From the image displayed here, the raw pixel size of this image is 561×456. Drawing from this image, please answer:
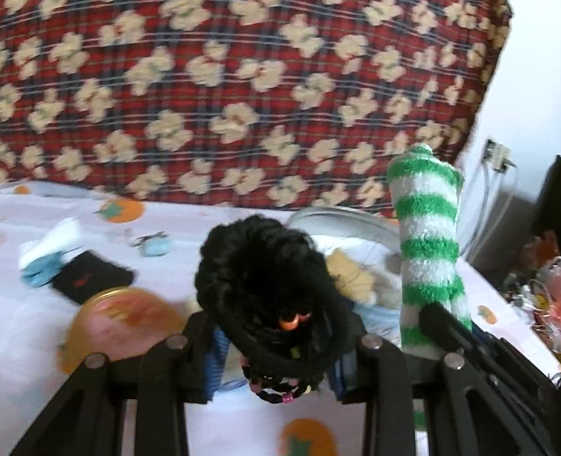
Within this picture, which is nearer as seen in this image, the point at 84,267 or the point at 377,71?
the point at 84,267

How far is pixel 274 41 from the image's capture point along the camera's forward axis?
1.262 feet

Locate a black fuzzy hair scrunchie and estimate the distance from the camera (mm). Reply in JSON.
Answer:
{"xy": [269, 277], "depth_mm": 85}

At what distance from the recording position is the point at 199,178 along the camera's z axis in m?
0.494

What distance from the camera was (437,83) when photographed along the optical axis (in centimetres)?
51.8

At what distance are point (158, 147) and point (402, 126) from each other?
504 millimetres

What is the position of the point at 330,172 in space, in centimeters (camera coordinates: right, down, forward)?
(10.4, -11.5, 56.7)

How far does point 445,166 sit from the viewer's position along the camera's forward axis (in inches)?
6.82

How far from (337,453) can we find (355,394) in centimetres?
19.5

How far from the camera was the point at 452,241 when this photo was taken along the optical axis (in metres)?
0.160

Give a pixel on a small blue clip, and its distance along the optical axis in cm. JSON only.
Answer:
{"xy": [155, 245], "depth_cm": 36.8}

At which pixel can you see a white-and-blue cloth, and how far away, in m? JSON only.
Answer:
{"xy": [50, 250], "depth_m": 0.282}

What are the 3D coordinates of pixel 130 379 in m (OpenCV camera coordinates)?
(-0.045, 0.046, 0.066)

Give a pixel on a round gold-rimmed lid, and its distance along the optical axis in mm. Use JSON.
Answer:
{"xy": [123, 318], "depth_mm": 206}

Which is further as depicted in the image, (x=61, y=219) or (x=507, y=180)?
(x=507, y=180)

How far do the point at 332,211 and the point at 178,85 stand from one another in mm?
345

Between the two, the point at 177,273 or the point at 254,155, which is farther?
the point at 254,155

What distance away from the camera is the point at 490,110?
60.4 cm

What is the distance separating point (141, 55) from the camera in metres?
0.336

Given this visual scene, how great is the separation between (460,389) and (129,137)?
0.504 m

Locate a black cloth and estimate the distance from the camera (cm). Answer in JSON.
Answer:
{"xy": [94, 277], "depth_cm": 27.9}

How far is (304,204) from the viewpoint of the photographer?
1.979 feet

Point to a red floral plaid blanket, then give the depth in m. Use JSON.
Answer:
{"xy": [214, 44], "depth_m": 0.362}
